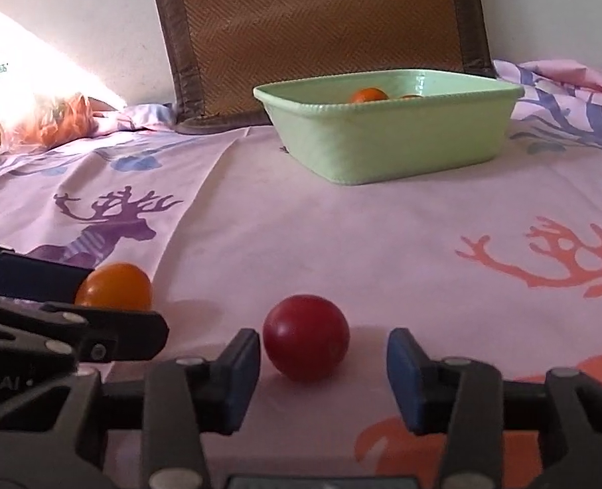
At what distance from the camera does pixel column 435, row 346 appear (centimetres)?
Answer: 17.1cm
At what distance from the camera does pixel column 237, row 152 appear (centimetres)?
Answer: 40.8cm
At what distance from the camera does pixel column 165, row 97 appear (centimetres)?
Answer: 61.8cm
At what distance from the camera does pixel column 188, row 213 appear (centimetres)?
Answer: 28.5cm
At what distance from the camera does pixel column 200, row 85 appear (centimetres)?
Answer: 59.0cm
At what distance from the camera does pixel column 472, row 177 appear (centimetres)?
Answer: 30.5cm
